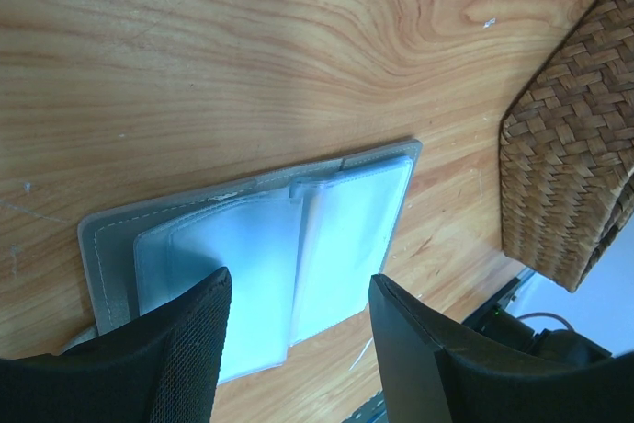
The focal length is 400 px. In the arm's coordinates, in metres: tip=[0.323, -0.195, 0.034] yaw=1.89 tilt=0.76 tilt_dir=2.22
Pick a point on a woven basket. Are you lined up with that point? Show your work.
Woven basket: at (594, 121)
Spot straight below the gripper: (262, 243)
Error right in the image ≈ 0.200 m
Error up in the image ≈ 0.018 m
Image right, in the arm's axes = (cos(yaw), sin(yaw)) = (cos(1.89), sin(1.89)) = (-0.314, 0.949)
Image up, in the arm's axes = (-sin(yaw), cos(yaw)) = (-0.949, -0.314)
Move = error right × image right + error up × image up = 0.200 × (-0.314, 0.949) + 0.018 × (-0.949, -0.314) = (-0.080, 0.184) m
Goal = tip + move = (0.323, -0.195) + (-0.080, 0.184) = (0.243, -0.011) m
Distance to move = √((-0.080)² + 0.184²) = 0.201 m
Lined up (within 0.02 m)? 0.201 ≥ 0.02, so no
